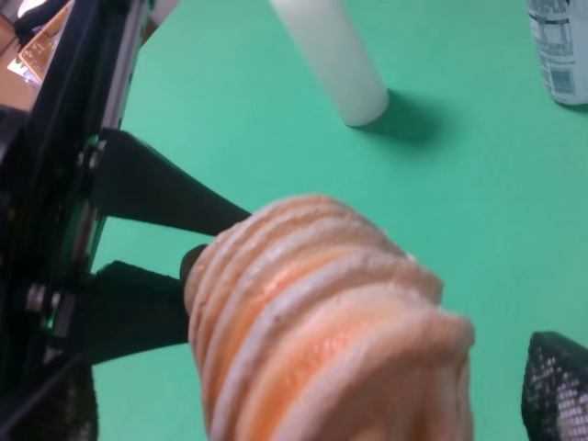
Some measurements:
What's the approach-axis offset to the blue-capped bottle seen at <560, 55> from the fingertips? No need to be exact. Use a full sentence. The remaining forward travel before the fingers are even with the blue-capped bottle seen at <560, 55> is 31 cm.
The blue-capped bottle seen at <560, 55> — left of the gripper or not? no
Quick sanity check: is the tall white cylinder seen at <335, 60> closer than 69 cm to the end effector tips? yes
